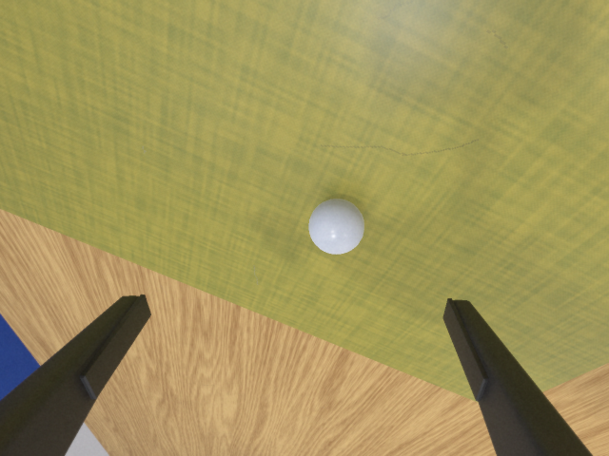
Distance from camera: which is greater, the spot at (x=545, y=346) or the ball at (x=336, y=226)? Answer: the spot at (x=545, y=346)
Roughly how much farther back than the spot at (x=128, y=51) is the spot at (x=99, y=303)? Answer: 170 millimetres
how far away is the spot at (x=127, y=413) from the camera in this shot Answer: 547 millimetres
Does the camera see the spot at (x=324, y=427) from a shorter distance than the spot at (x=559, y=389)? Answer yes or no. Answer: no
